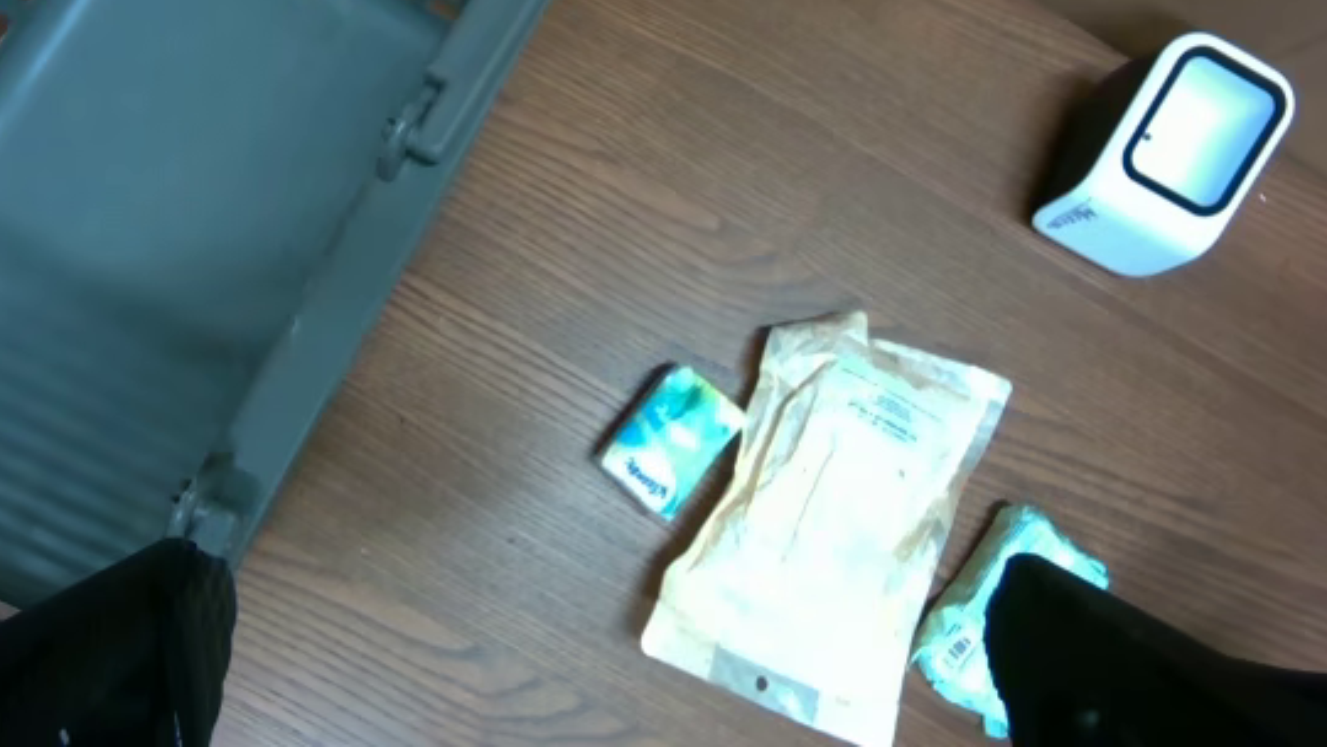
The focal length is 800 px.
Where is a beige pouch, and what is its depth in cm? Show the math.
Position in the image: (797, 586)
Opposite edges: (733, 478), (936, 559)
Size in pixels = √((936 − 733)² + (559 − 478)²) = 219 px
True size ≈ 12.5 cm
Distance = focal length × true size / size in pixels = 800 × 12.5 / 219 = 45.7 cm
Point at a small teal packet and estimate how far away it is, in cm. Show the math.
Position in the image: (681, 426)
Opposite edges: (631, 492), (712, 387)
Size in pixels = √((712 − 631)² + (492 − 387)²) = 133 px
True size ≈ 7.3 cm
Distance = focal length × true size / size in pixels = 800 × 7.3 / 133 = 43.9 cm
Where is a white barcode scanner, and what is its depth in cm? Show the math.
Position in the image: (1178, 129)
Opposite edges: (1085, 106), (1239, 202)
Size in pixels = √((1239 − 1085)² + (202 − 106)²) = 181 px
True size ≈ 10.4 cm
Distance = focal length × true size / size in pixels = 800 × 10.4 / 181 = 46.0 cm
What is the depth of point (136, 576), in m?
0.08
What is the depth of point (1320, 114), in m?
0.52
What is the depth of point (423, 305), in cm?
45.8
